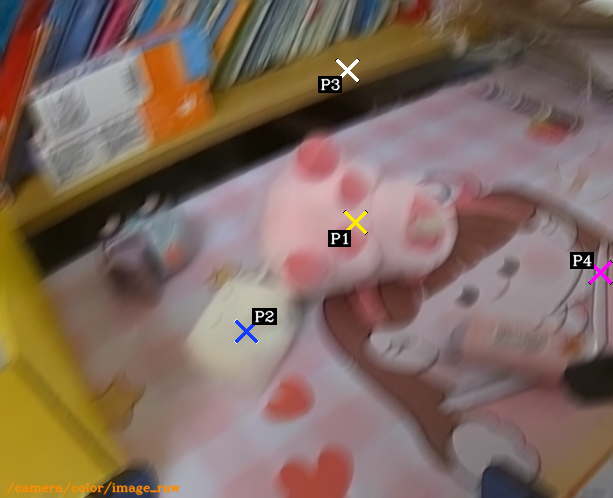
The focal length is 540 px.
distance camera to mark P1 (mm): 281
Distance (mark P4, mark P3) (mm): 299
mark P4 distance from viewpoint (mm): 303
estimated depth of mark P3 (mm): 494
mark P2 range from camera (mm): 274
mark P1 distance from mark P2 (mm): 79
